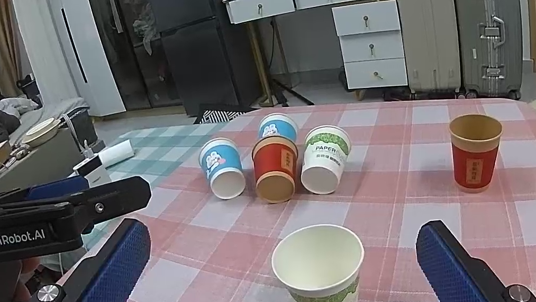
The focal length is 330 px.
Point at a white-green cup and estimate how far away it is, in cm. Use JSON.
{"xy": [320, 274], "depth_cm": 28.0}
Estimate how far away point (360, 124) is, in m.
0.630
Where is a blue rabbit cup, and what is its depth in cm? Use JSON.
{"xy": [222, 167], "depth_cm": 48.7}
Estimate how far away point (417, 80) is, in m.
1.646
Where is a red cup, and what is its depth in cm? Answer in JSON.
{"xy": [274, 169], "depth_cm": 45.3}
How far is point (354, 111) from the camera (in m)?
0.689
